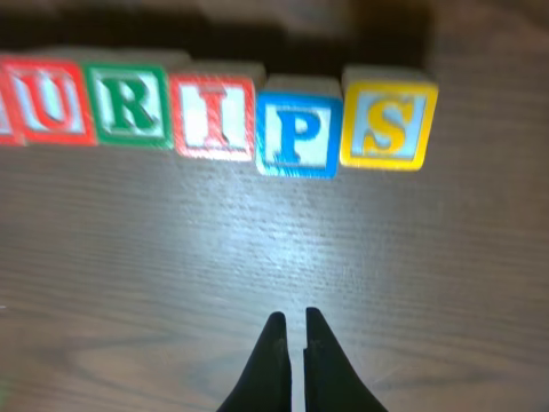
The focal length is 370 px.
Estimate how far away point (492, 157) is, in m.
0.16
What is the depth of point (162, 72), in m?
0.12
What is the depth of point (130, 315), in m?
0.23
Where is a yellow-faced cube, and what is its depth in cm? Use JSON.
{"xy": [391, 97], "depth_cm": 12.1}
